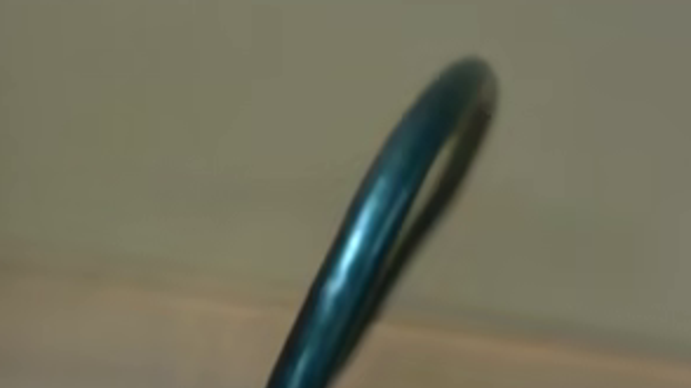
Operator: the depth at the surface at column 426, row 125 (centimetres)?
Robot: Close to 8.8 centimetres.
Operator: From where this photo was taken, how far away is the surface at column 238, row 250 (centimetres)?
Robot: Roughly 49.9 centimetres from the viewpoint.
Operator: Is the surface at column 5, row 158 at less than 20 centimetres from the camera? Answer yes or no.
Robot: No
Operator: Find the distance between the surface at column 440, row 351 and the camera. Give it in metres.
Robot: Maybe 0.485 metres.
